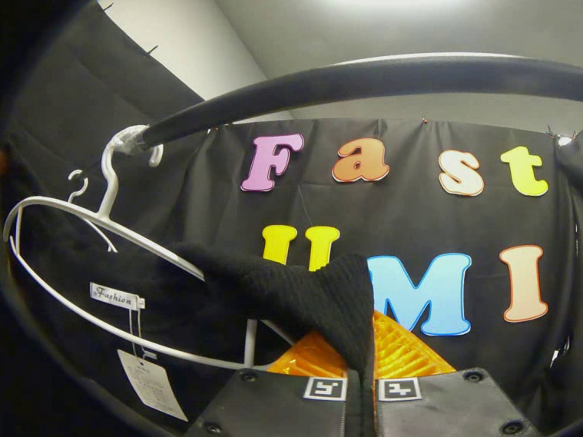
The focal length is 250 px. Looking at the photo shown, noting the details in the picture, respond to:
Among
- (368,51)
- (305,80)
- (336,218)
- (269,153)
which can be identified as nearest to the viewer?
(305,80)

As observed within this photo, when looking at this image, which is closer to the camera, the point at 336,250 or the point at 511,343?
the point at 511,343

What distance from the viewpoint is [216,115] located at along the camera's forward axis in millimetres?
110

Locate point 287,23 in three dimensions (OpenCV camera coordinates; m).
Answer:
(-0.219, -1.927, 1.538)

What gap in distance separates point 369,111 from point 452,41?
4.320ft

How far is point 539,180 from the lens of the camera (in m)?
0.530

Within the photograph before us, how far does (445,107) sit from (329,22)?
1531mm

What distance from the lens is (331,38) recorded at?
5.271ft

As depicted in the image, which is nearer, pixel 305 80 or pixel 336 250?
pixel 305 80

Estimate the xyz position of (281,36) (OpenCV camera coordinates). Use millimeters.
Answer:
(-260, -1887, 1712)

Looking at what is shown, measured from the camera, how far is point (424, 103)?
198.5 centimetres

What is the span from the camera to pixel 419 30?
1.199m

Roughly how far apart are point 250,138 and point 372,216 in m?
0.796

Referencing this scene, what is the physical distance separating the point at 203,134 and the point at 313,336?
1411mm

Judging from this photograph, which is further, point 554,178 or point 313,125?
point 313,125

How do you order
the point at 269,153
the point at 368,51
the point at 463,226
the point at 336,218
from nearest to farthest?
the point at 463,226 < the point at 336,218 < the point at 269,153 < the point at 368,51

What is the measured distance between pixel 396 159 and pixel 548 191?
62.5 cm

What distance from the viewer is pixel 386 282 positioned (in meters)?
0.664

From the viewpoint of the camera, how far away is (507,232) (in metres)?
0.535

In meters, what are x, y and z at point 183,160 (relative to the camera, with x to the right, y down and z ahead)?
(-0.586, -0.321, 1.168)

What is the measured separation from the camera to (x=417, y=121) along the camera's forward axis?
945 millimetres

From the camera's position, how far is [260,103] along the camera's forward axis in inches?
3.74

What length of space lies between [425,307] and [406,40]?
7.207 feet
